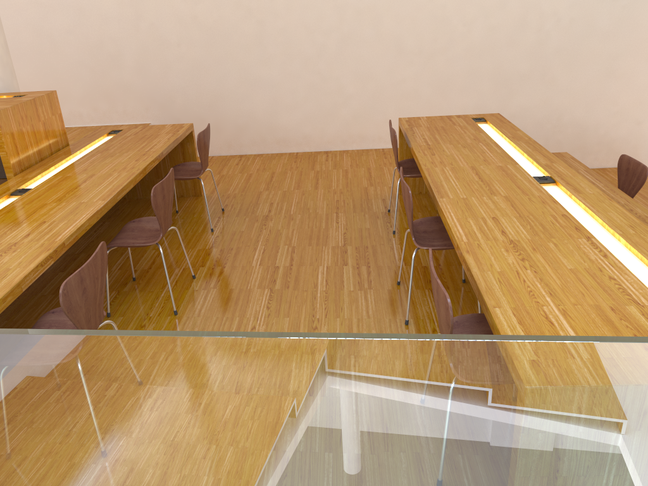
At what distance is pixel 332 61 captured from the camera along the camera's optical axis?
18.0 ft

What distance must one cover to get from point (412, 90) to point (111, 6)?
9.83ft

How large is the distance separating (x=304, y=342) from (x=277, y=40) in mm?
4651

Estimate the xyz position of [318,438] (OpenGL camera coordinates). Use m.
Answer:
(-0.01, -0.50, -1.44)

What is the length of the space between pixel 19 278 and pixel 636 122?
5.73 metres

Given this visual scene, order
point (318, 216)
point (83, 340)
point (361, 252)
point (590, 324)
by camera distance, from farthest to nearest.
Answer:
1. point (318, 216)
2. point (361, 252)
3. point (590, 324)
4. point (83, 340)

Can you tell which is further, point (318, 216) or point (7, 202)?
point (318, 216)

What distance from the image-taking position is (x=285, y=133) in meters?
5.78

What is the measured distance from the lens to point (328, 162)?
17.9 feet

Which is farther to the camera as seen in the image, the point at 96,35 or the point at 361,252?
the point at 96,35

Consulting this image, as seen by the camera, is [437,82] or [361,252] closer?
[361,252]

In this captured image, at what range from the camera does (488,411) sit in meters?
1.35

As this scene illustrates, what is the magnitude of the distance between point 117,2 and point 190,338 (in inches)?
195

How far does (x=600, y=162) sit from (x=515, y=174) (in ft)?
11.6

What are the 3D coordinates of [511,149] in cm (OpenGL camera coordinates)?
(114, 57, -340)

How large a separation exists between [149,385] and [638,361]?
45.9 inches

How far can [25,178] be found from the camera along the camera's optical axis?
10.8 feet

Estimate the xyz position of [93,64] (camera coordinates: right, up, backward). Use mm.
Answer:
(-2273, 1760, -5545)

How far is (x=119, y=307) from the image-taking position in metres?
3.05

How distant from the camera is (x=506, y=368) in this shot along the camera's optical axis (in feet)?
4.26

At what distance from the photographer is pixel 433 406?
53.7 inches

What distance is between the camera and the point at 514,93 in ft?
18.3

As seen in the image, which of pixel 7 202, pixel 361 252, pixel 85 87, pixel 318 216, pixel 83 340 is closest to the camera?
pixel 83 340
